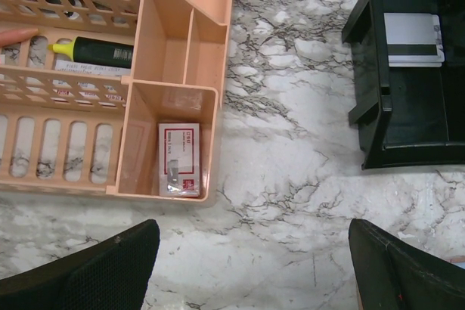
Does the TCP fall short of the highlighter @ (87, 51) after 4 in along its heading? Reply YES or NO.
YES
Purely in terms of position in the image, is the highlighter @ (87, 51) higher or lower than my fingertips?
In the image, the highlighter @ (87, 51) appears higher than the fingertips.
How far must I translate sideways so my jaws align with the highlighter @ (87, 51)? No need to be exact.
0.16 m to the left, roughly.
